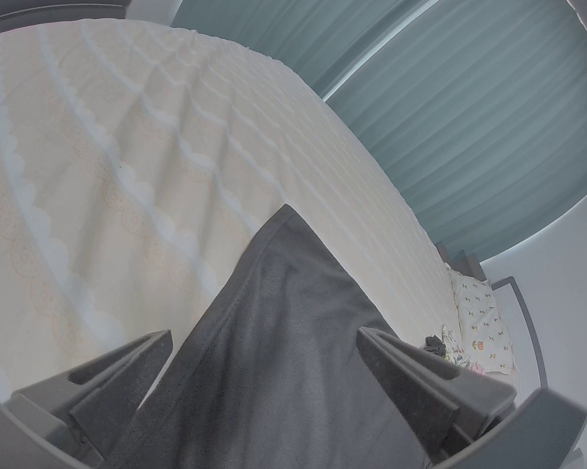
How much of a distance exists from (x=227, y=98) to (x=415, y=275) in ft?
2.104

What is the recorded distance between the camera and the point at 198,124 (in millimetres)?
204

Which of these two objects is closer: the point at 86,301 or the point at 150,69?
the point at 86,301

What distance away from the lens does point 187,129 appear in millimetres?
188

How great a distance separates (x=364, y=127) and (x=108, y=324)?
1527 millimetres

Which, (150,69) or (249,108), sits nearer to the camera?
(150,69)

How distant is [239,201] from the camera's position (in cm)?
19.6

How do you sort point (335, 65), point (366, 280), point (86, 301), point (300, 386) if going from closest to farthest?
point (86, 301) → point (300, 386) → point (366, 280) → point (335, 65)

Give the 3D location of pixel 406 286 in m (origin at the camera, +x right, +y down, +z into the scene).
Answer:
(0.266, 0.119, 0.441)

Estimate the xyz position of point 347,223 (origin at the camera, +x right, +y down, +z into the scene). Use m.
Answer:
(0.094, -0.020, 0.352)

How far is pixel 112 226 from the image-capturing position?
0.101 meters

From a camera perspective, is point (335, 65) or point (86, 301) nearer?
point (86, 301)

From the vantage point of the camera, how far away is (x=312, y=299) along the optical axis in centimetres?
19.6

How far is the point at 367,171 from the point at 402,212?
280 millimetres

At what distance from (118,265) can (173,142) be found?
0.436 feet

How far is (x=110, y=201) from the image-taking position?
0.345 feet

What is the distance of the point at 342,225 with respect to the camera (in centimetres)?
33.6

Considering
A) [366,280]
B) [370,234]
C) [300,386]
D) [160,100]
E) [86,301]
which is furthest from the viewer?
[370,234]

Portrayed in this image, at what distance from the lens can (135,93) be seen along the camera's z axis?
0.157 metres

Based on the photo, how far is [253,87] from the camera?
1.301ft

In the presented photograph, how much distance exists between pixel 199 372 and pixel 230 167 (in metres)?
0.195

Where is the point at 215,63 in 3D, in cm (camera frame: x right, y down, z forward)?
(-15.8, -38.4, 34.0)

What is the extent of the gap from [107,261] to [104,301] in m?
0.025
